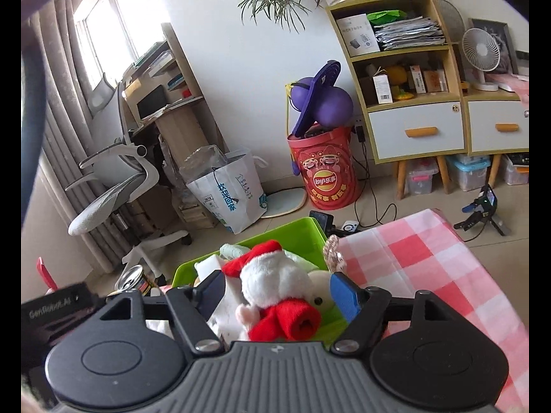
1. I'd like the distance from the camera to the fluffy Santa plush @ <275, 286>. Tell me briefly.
Roughly 21 cm from the viewpoint.
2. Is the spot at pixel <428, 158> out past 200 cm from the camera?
no
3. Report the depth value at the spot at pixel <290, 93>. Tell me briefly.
85 cm from the camera.
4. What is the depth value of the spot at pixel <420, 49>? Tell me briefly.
About 49 cm from the camera.
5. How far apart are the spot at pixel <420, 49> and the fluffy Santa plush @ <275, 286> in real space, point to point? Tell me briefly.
It comes to 81 cm.
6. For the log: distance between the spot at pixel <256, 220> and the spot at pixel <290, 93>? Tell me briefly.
That's roughly 63 cm.
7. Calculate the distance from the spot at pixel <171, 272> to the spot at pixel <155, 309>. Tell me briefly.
114 cm or so.
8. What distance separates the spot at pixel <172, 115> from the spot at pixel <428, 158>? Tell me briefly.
Approximately 122 cm.
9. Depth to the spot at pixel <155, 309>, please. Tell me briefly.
Maybe 8 cm.
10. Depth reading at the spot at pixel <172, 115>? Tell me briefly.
I'd estimate 107 cm.
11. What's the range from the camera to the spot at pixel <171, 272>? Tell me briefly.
Somewhere near 108 cm.
